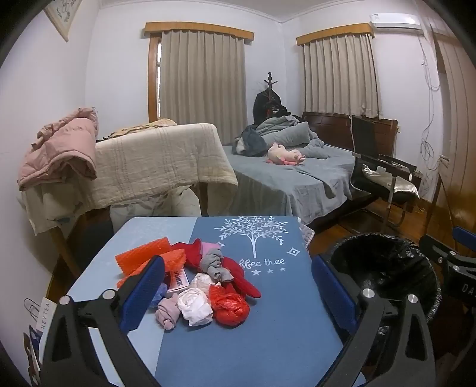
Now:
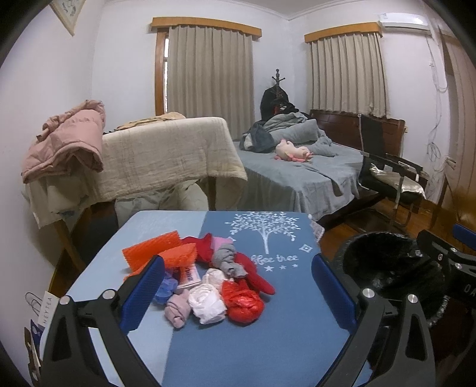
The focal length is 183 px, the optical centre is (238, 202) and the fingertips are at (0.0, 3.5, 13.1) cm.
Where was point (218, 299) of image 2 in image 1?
[205, 303]
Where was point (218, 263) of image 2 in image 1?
[205, 268]
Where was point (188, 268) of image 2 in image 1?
[177, 273]
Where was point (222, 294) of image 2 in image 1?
[209, 297]
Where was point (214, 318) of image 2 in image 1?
[201, 321]
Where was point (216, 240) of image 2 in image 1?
[204, 246]
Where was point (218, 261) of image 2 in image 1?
[206, 266]
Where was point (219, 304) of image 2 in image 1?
[206, 307]
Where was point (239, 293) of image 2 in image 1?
[225, 296]
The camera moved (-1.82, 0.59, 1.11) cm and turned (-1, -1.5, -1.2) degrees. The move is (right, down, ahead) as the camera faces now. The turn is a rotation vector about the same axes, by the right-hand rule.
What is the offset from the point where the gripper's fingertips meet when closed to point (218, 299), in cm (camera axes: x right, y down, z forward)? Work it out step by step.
Match in image 1: (205, 303)
Lens distortion: too large to triangulate
Estimated depth ≈ 25.0 cm
Right of the camera ≈ -3.0 cm
Down from the camera ≈ 14.8 cm
Offset = (right, down, depth) - fingertips = (-3.0, 14.8, 25.0) - (0.0, 3.5, 13.1) = (-3.0, 11.3, 11.9) cm
Between the fingers? no
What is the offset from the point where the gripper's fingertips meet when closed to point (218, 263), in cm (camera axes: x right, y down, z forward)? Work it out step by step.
Match in image 1: (205, 268)
Lens distortion: small
Without the rotation = (205, 268) rotated by (1, 1.5, 1.2) degrees = (209, 263)
Parallax in x = 209 - 218 = -9 px, too small to triangulate
Estimated depth ≈ 30.8 cm
Right of the camera ≈ -3.4 cm
Down from the camera ≈ 10.6 cm
Offset = (right, down, depth) - fingertips = (-3.4, 10.6, 30.8) - (0.0, 3.5, 13.1) = (-3.4, 7.1, 17.7) cm
Between the fingers? no
